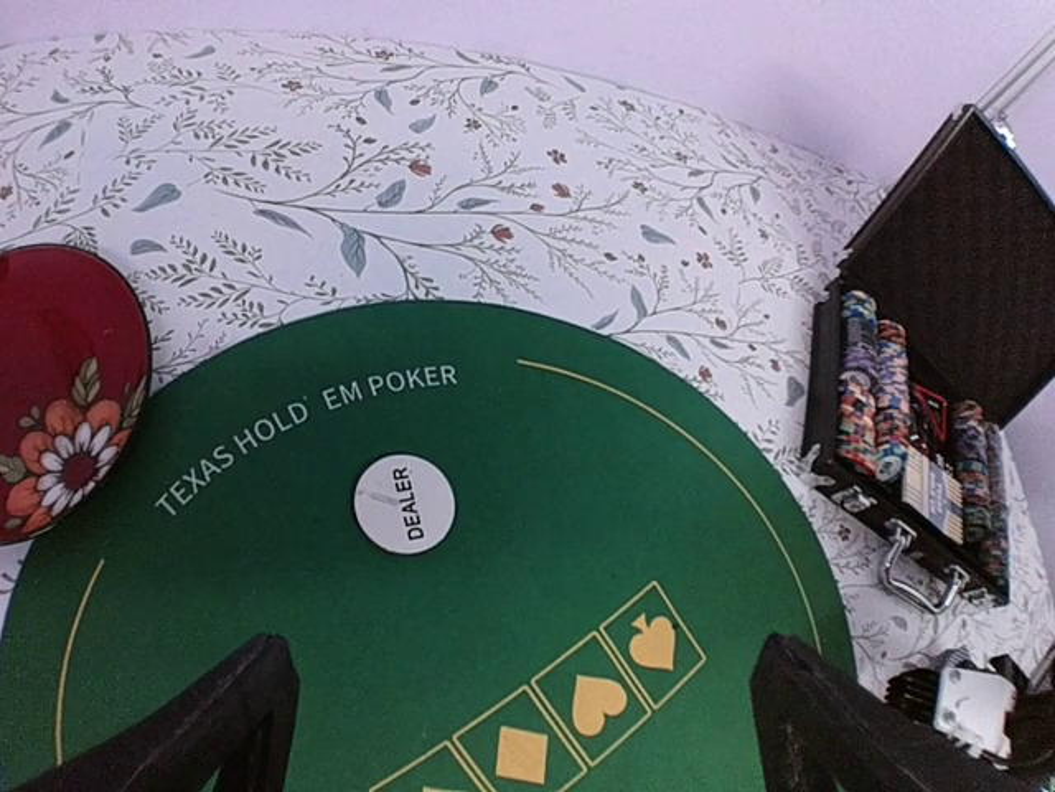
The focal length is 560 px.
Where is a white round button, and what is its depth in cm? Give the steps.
Position in the image: (404, 499)
Endpoints: (353, 504), (454, 504)
Size in pixels = 454 - 353 = 101 px
True size ≈ 4.7 cm
Distance from the camera = focal length * true size / size in pixels = 560 * 4.7 / 101 = 26.1 cm
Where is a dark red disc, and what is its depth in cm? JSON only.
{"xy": [75, 339], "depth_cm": 21.7}
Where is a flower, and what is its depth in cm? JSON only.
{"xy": [68, 454], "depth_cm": 19.6}
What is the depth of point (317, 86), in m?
0.359
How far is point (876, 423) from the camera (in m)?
0.373
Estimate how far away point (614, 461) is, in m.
0.306
